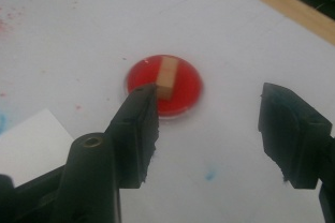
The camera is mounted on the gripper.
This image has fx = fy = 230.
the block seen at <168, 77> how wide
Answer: 1.7 cm
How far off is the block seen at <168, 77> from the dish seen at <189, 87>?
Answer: 3.2 cm
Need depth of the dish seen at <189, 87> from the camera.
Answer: 23.9 cm
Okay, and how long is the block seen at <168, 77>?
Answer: 4.3 cm
